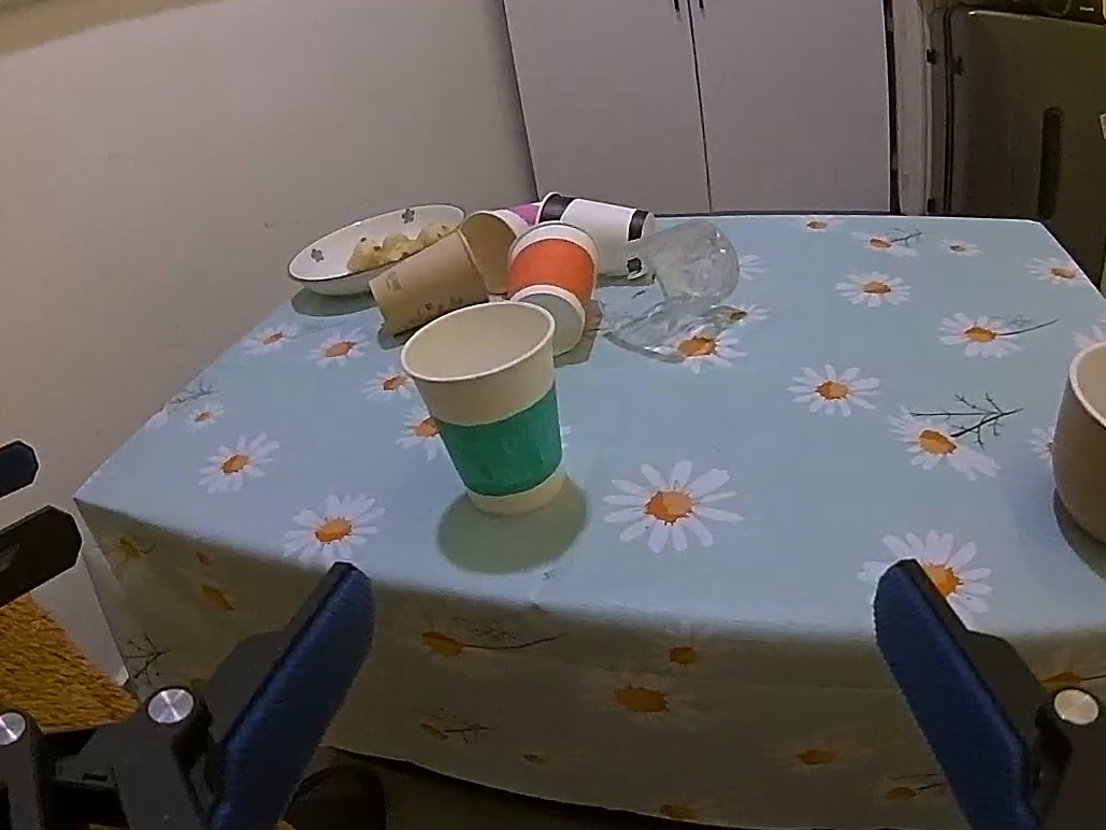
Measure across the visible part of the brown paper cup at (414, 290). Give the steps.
True span ≈ 8.7 cm
Opposite edges: (378, 306), (476, 263)
Span in the image = √((476 − 378)² + (306 − 263)²) = 107 px
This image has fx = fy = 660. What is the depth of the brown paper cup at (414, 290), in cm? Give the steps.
Depth = focal length × true span / span in the image = 660 × 8.7 / 107 = 53.7 cm
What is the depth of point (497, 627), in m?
0.296
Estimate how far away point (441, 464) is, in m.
0.378
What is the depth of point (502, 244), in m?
0.535
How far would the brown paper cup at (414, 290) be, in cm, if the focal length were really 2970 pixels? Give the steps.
Depth = focal length × true span / span in the image = 2970 × 8.7 / 107 = 241.5 cm
